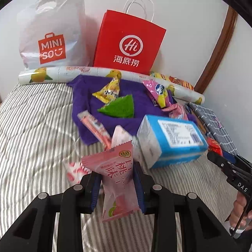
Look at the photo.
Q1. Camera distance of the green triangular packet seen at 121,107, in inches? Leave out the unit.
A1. 10.0

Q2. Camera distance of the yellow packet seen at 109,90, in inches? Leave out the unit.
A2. 11.9

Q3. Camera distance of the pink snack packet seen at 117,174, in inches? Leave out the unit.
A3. 3.7

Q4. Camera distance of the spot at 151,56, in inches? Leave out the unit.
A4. 15.8

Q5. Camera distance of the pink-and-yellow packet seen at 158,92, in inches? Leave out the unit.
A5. 14.1

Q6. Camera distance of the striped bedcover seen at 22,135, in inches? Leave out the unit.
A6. 6.7

